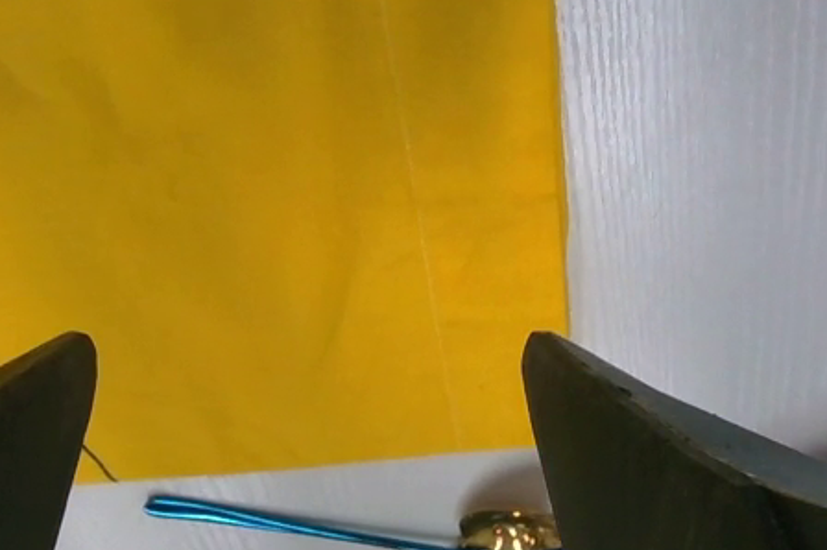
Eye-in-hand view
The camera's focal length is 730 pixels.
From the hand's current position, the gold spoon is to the right.
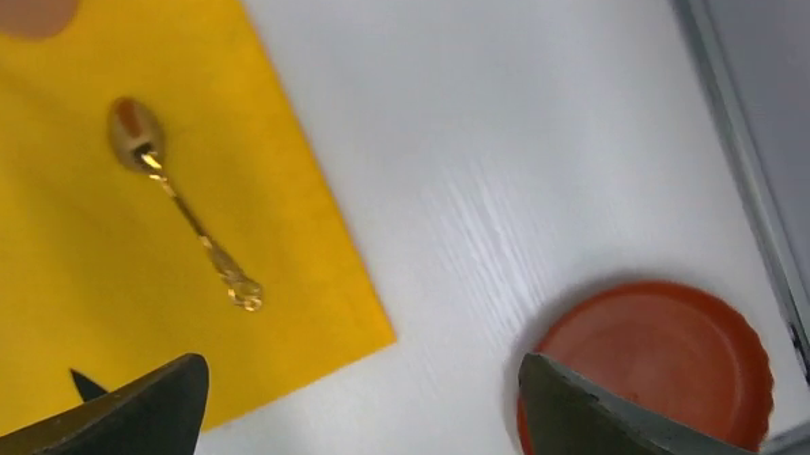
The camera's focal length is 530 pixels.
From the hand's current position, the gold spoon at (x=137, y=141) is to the left.
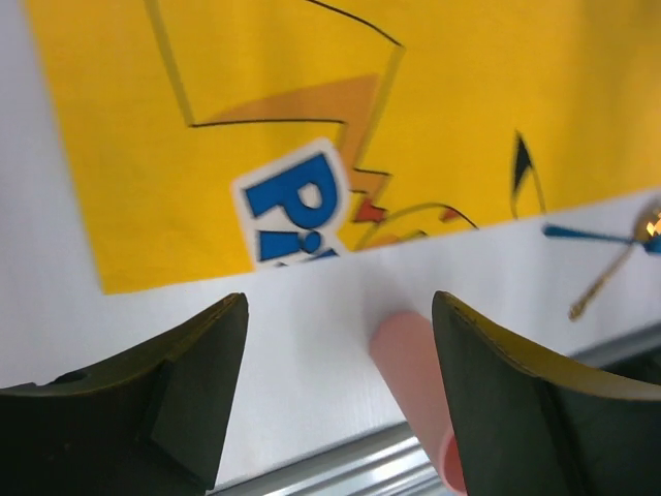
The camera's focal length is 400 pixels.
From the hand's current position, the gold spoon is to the right.
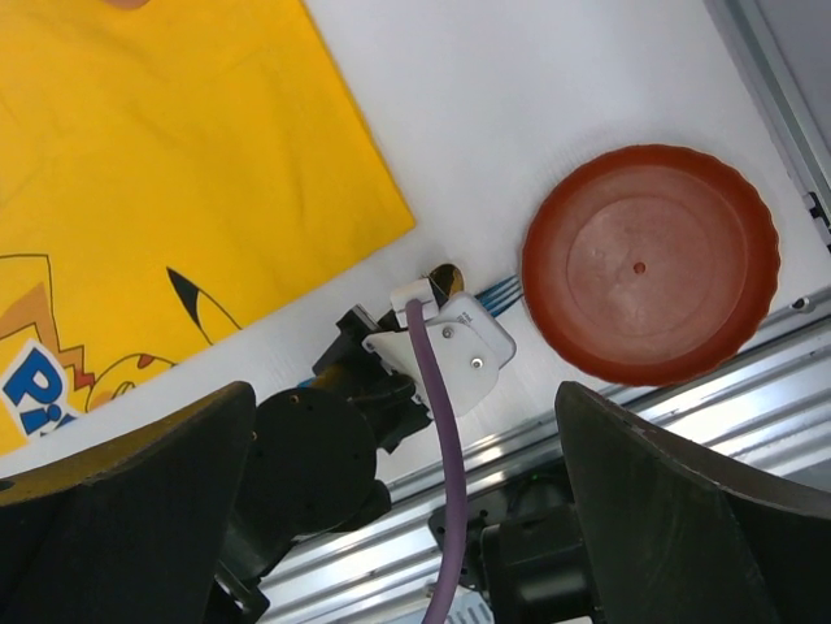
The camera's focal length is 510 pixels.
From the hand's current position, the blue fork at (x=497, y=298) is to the right.
